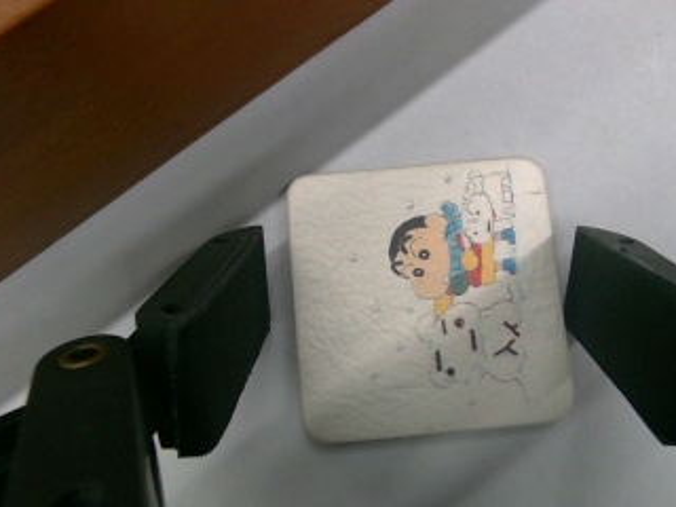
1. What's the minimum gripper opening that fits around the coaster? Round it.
Approx. 6 cm.
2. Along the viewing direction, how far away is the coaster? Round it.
Approx. 10 cm.
